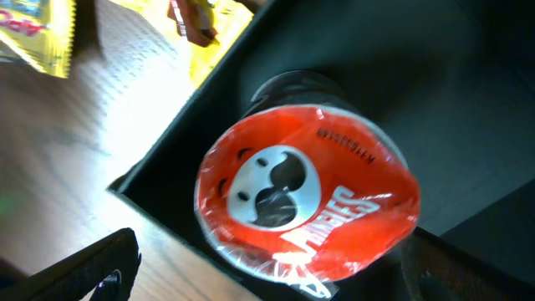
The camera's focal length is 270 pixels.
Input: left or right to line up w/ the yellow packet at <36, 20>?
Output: left
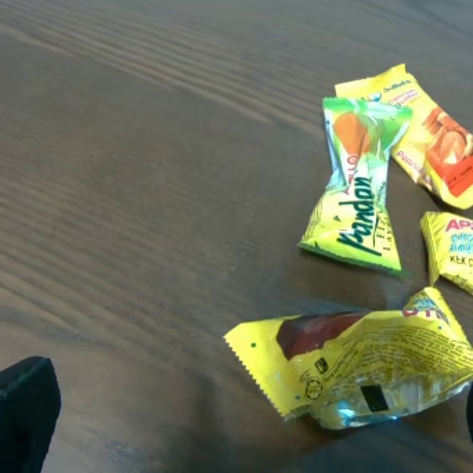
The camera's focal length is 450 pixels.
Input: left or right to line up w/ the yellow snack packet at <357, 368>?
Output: right
